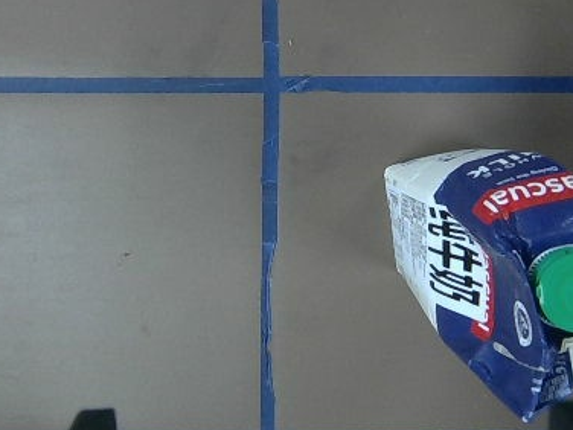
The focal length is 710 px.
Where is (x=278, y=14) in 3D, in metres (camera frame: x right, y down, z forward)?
(-0.005, -0.123, 0.429)

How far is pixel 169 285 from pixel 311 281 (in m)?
0.093

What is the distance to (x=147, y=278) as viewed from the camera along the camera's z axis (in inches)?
18.33

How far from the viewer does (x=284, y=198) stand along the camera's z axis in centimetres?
45.6

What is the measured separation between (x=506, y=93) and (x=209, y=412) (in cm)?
28.6

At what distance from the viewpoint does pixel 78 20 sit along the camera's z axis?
427mm

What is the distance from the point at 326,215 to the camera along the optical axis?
459mm

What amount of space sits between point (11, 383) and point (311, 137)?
0.259m

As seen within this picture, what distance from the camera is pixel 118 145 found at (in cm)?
44.5

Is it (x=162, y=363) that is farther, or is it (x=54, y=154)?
(x=162, y=363)

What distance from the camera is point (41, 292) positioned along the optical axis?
46.6cm

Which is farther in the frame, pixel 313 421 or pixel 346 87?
pixel 313 421

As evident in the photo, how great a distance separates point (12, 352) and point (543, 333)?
0.347 meters

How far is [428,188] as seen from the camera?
36.3cm

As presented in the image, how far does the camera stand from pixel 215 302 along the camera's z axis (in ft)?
1.543

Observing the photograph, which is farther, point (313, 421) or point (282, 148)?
point (313, 421)

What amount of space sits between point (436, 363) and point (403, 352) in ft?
0.079

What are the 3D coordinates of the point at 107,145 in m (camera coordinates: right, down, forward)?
(-0.113, -0.044, 0.445)

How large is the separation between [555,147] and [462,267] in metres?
0.164

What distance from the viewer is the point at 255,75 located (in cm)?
43.7

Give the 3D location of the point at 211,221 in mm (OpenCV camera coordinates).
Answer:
(-49, 4, 458)
